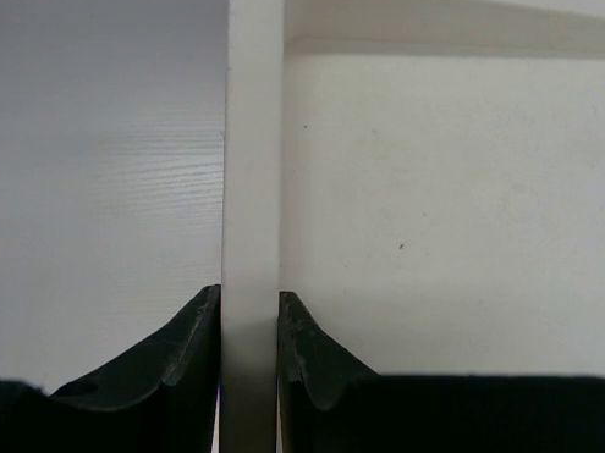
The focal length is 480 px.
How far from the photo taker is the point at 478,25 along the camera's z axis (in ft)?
0.482

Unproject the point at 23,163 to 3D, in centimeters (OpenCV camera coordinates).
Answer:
(-22.9, -5.3, 37.8)

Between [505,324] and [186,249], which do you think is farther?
[186,249]

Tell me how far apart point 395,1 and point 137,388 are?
118 millimetres

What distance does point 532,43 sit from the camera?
15.9 cm

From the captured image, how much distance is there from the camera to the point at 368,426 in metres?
0.031

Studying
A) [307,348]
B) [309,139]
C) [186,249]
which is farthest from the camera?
[186,249]

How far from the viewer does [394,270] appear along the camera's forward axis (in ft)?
0.504

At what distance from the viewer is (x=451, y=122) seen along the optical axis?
0.521 feet

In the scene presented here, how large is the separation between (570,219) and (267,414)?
4.77 inches

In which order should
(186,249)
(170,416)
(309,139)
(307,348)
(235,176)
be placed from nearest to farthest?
(170,416), (307,348), (235,176), (309,139), (186,249)

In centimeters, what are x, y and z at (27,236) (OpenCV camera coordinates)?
(-22.5, 0.8, 37.4)

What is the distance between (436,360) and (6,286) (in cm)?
35.7

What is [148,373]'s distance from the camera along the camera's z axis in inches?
3.12

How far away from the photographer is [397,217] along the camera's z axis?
0.507 feet

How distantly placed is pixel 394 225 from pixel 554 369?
7.4 cm

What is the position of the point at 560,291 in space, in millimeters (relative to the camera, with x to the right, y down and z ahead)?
(86, 22, 165)

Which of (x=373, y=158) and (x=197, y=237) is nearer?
(x=373, y=158)

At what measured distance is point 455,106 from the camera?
6.27 inches

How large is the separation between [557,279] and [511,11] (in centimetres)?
8.6

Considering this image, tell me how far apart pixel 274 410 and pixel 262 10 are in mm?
98

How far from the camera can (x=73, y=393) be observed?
0.068 m

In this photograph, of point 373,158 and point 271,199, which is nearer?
point 271,199
